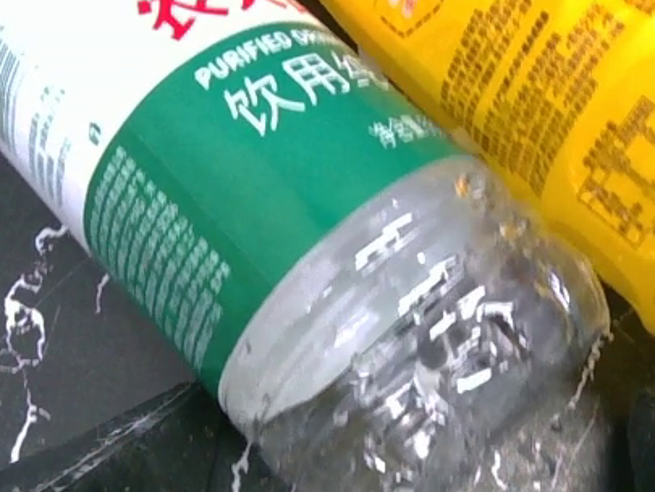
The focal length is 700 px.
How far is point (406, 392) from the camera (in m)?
0.097
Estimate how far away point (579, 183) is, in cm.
11.6
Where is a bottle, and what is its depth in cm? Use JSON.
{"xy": [371, 303], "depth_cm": 9.7}
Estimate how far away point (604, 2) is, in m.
0.110
